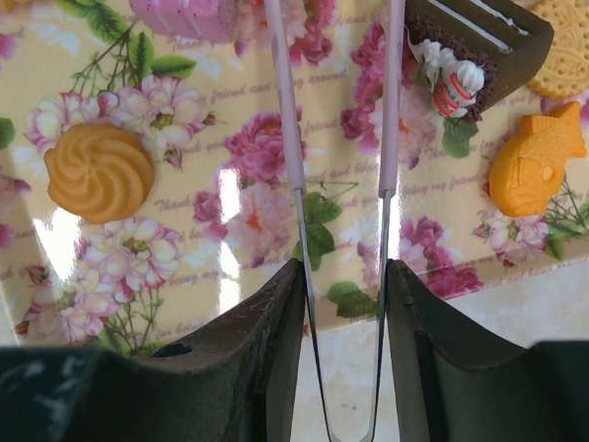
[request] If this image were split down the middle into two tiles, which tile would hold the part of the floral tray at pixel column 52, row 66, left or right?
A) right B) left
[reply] B
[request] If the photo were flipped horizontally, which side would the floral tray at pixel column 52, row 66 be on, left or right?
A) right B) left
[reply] A
